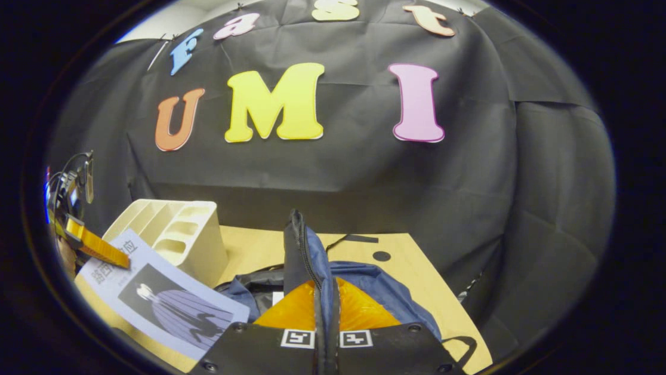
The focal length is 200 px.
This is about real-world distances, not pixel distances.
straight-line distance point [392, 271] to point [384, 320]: 467 mm.
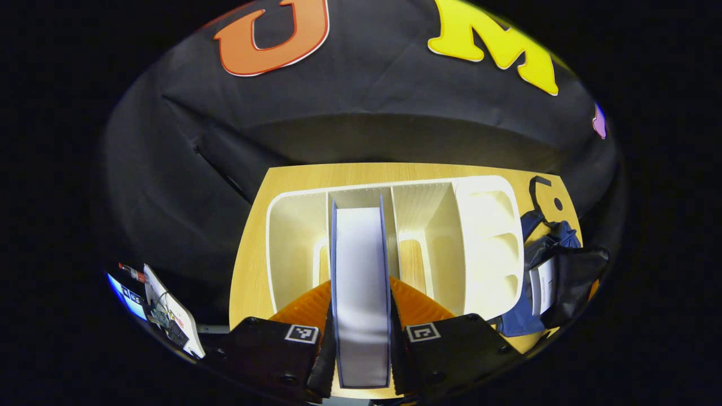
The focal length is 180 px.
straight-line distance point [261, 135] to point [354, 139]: 253 mm.
